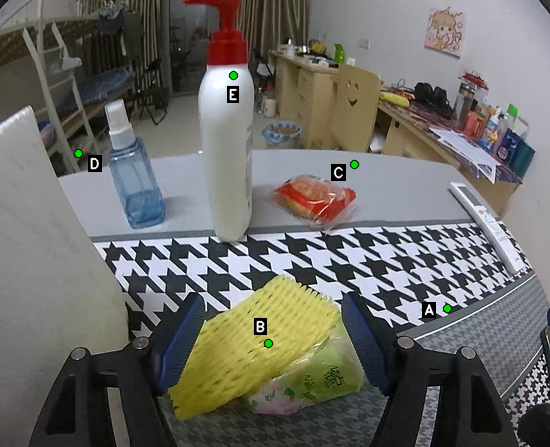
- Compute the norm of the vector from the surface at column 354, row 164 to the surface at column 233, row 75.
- 25.8 cm
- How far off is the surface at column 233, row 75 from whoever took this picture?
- 12.7 cm
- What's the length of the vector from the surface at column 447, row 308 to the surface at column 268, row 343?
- 18.2 cm
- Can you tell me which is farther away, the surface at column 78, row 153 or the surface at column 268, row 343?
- the surface at column 78, row 153
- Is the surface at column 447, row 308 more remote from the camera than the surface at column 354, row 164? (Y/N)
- N
